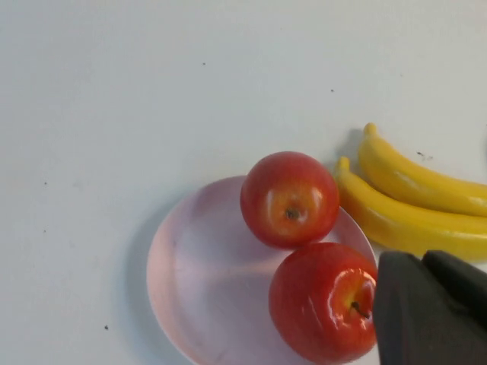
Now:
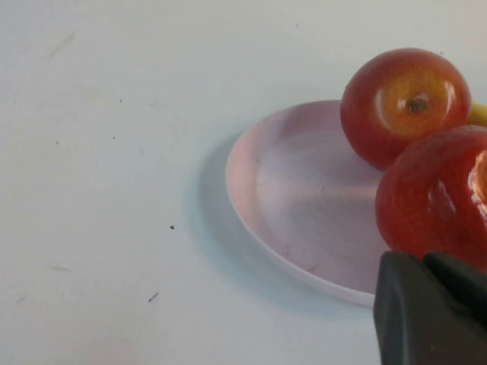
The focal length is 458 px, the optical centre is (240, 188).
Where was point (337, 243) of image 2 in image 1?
[243, 325]
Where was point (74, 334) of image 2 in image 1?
out of view
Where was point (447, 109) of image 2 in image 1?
[319, 214]
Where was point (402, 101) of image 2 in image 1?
[283, 208]
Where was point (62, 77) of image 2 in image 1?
out of view
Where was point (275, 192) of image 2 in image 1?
[190, 277]
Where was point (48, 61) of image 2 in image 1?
out of view
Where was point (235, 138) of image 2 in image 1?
[152, 219]
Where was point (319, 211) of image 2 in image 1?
[228, 292]
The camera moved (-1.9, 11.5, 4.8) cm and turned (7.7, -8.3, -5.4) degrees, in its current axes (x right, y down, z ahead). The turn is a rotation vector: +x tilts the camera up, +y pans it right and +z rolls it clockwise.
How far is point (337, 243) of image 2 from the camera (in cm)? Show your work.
Match in image 1: (243, 325)
Lens distortion: small
With the camera's turn undone = (243, 325) rotated by (-7.7, 8.3, 5.4) degrees = (295, 400)
Shift in y = 400 - 243 = 157 px
Pixels from centre = 400 - 188 = 212 px
Depth = (focal length × move down - pixels from centre × move ahead) / shift = (458 × 11.5 - 212 × 4.8) / 157 = (5267 - 1017.6) / 157 = 4249.4 / 157 = 27.1 cm
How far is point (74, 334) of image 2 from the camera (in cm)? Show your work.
Match in image 1: out of view, so can't triangulate
Estimated depth ≈ 22.9 cm
